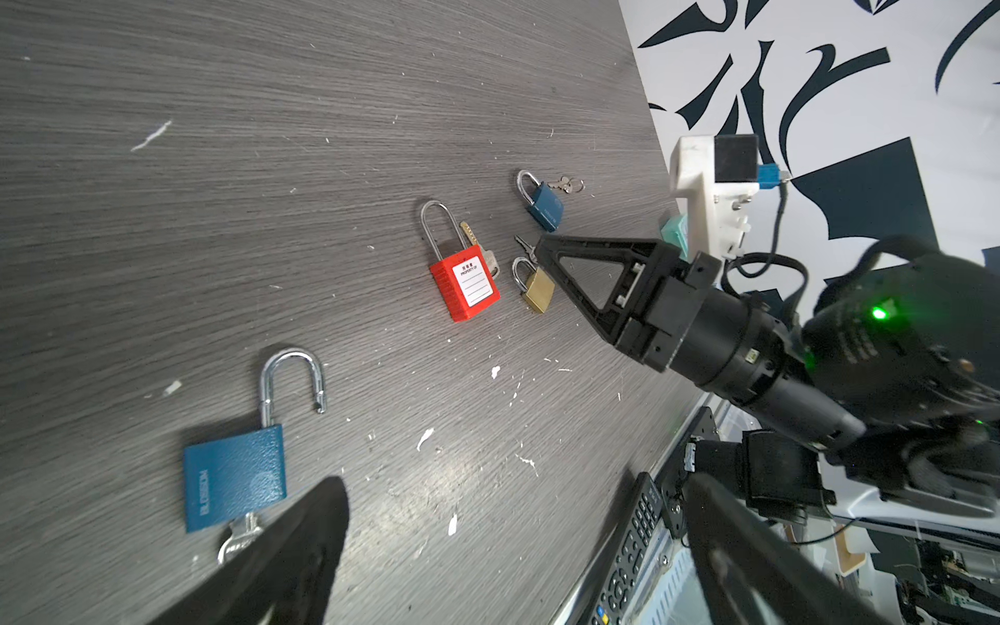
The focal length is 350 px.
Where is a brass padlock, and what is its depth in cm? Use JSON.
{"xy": [536, 291], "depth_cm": 33.0}
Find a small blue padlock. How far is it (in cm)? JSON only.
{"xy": [234, 470], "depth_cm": 16.3}
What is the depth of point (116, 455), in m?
0.149
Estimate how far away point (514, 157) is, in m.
0.359
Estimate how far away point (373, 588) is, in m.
0.203
